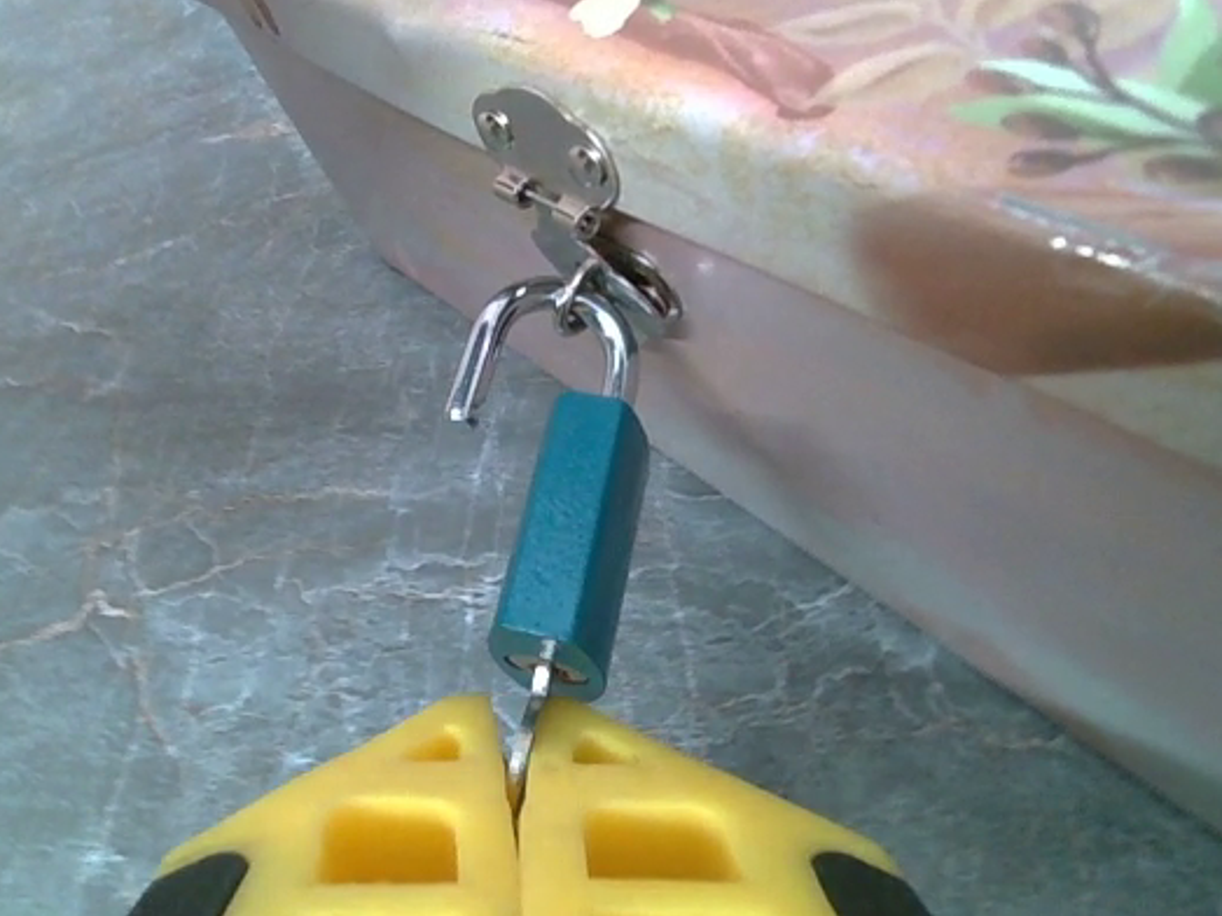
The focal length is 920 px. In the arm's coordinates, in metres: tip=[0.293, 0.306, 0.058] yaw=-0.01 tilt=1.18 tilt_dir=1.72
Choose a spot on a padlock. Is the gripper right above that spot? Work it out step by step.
Padlock: at (568, 538)
Going straight down, the gripper lands at: (642, 854)
Gap right in the picture ≈ 0.011 m (as if seen from straight overhead; perspective puts the point's pixel left of the landing spot)
Gap up in the picture ≈ 0.013 m
Picture right, in the arm's axes = (cos(yaw), sin(yaw)) = (cos(-0.01), sin(-0.01)) = (1.000, -0.010)
Picture up, in the arm's axes = (-sin(yaw), cos(yaw)) = (0.010, 1.000)
Move = gap right · picture right + gap up · picture up = 0.011 · (1.000, -0.010) + 0.013 · (0.010, 1.000) = (0.011, 0.013) m
New position = tip + move = (0.293, 0.306) + (0.011, 0.013) = (0.304, 0.319) m
Distance to move = √(0.011² + 0.013²) = 0.017 m
Lined up (within 0.02 m)? 0.017 < 0.02, so yes
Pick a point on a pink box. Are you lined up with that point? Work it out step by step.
Pink box: at (821, 45)
Going straight down, the gripper lands at: (642, 854)
Gap right in the picture ≈ 0.044 m
Gap up in the picture ≈ 0.041 m
Picture right, in the arm's axes = (cos(yaw), sin(yaw)) = (cos(-0.01), sin(-0.01)) = (1.000, -0.010)
Picture up, in the arm's axes = (-sin(yaw), cos(yaw)) = (0.010, 1.000)
Move = gap right · picture right + gap up · picture up = 0.044 · (1.000, -0.010) + 0.041 · (0.010, 1.000) = (0.044, 0.041) m
New position = tip + move = (0.293, 0.306) + (0.044, 0.041) = (0.337, 0.347) m
Distance to move = √(0.044² + 0.041²) = 0.060 m
Lined up (within 0.02 m)? 0.060 ≥ 0.02, so no
